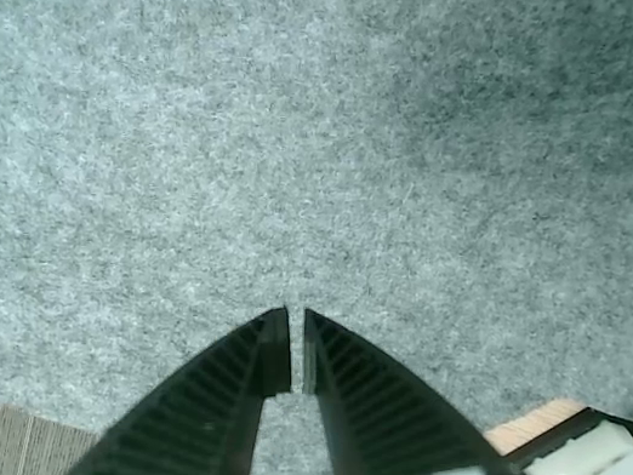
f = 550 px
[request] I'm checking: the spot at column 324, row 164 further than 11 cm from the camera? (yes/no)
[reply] yes
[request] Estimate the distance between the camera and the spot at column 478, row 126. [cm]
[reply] 18.7
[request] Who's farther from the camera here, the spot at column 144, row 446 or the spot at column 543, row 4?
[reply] spot at column 543, row 4
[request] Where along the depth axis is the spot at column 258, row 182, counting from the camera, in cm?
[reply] 19.9
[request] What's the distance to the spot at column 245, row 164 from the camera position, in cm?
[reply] 19.7
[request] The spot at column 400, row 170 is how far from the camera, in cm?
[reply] 19.4
